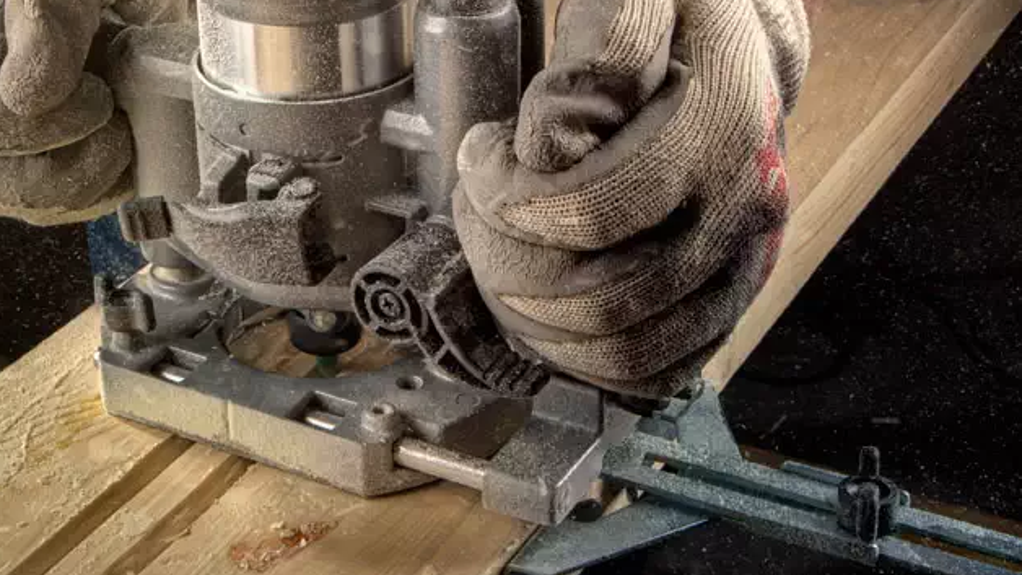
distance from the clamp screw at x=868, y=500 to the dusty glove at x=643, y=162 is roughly 151 millimetres
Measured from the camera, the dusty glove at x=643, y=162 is 669 millimetres away.
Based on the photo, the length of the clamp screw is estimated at 30 millimetres.
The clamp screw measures 20 millimetres across.
